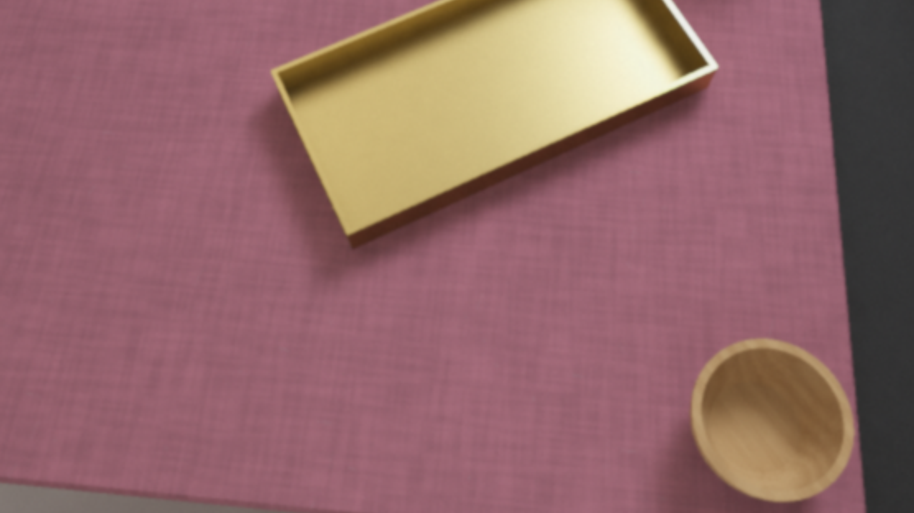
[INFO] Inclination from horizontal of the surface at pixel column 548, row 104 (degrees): 0
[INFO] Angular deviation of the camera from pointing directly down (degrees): 19
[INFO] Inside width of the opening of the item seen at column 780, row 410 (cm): 7.5
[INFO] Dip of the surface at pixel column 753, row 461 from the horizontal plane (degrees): 0
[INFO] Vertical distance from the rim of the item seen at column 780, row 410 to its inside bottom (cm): 3.2
